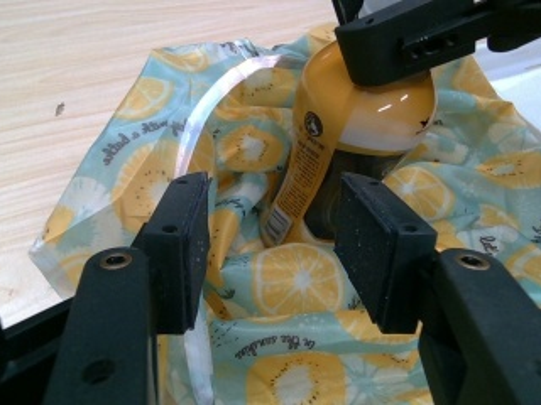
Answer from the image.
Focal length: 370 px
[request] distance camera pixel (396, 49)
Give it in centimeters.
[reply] 12.7 cm
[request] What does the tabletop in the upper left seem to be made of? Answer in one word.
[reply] Wood
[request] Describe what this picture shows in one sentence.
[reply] A black robotic gripper is positioned around a yellow bottle resting on a light blue, citrus-print bag or cloth on a light wood-look table.
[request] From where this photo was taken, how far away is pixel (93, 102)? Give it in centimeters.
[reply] 29.9 cm
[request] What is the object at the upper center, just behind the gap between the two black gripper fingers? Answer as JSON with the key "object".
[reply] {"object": "yellow bottle"}
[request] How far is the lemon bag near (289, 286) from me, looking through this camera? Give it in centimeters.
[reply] 16.8 cm
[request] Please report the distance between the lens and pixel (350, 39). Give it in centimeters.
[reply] 12.8 cm
